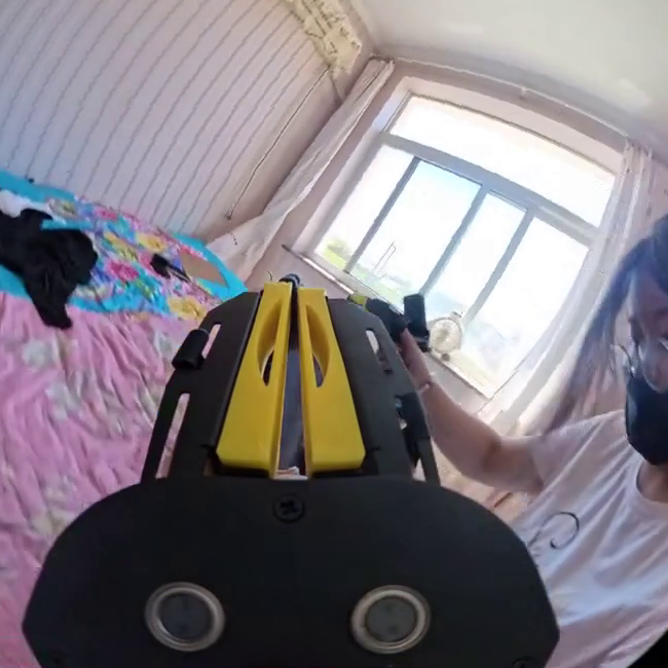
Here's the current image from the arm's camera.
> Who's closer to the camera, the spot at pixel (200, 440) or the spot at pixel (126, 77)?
spot at pixel (200, 440)
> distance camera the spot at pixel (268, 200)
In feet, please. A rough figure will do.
8
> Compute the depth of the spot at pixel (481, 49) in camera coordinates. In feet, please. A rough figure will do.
5
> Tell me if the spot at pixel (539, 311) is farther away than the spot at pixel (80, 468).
yes
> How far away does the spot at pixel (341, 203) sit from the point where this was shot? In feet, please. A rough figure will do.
8
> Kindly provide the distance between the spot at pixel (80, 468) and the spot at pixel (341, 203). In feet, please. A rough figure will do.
8
